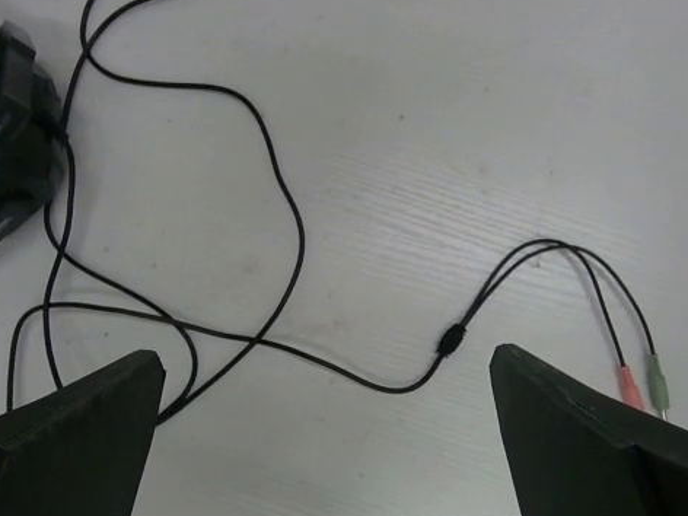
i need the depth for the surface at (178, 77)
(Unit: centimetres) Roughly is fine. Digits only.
37
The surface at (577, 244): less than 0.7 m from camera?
yes
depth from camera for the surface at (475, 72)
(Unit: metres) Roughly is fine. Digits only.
0.36
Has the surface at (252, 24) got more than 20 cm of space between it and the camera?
yes
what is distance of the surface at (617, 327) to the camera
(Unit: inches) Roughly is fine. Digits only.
14
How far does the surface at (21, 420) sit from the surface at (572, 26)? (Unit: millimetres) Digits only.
373
